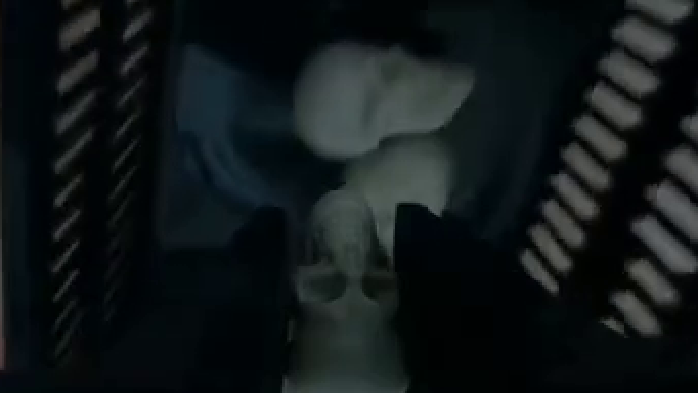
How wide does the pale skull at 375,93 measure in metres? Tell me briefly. The breadth of the pale skull at 375,93 is about 0.019m.
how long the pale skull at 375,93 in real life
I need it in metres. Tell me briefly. The overall length of the pale skull at 375,93 works out to 0.032m.
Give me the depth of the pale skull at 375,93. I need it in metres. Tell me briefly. Relative to the camera, the pale skull at 375,93 sits at a depth of 0.123m.
